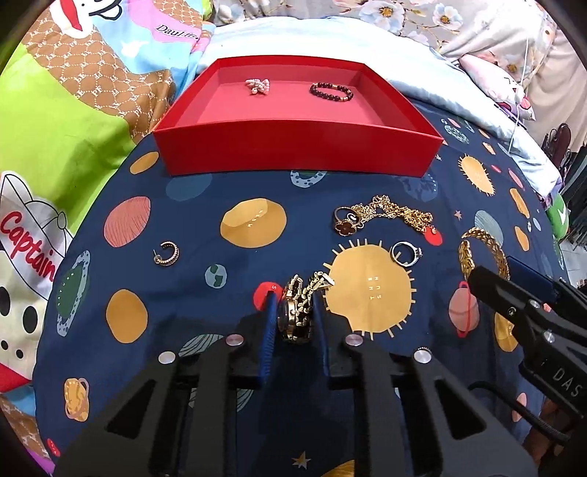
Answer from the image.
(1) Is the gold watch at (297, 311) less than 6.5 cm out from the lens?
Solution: Nope.
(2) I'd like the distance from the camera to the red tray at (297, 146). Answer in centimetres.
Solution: Approximately 16.2 cm.
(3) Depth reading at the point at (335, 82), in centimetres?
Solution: Approximately 30.6 cm.
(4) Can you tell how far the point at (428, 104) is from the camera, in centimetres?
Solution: Approximately 32.9 cm.
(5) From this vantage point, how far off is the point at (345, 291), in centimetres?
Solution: Approximately 13.4 cm.
